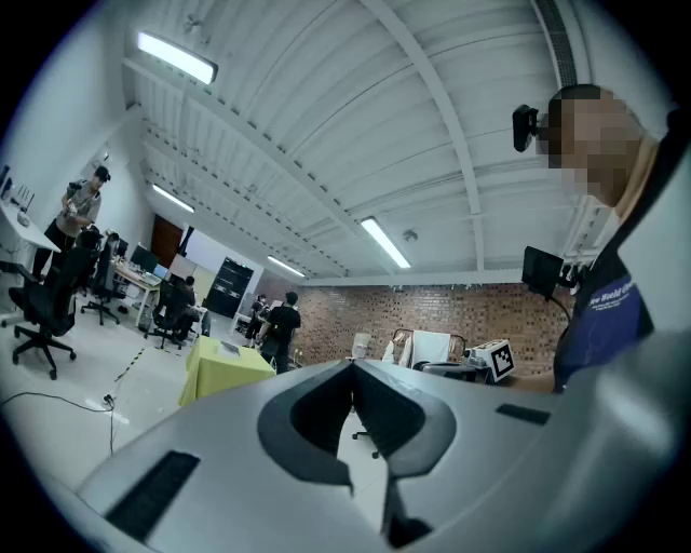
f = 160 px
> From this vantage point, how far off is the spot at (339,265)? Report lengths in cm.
438.0 centimetres.
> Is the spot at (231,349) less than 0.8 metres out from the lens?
Nope.
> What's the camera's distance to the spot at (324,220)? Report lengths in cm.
277.5 centimetres.
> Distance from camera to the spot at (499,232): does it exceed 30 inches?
Yep.
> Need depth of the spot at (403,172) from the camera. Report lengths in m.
1.593 metres.
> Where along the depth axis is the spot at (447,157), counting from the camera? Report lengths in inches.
49.7 inches.
